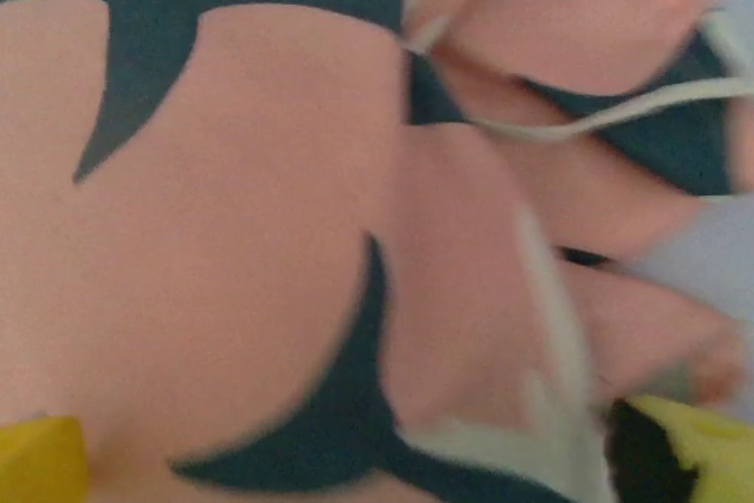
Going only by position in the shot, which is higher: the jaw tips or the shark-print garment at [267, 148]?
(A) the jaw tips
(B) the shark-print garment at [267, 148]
B
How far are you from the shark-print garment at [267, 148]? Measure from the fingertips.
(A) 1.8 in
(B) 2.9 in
A
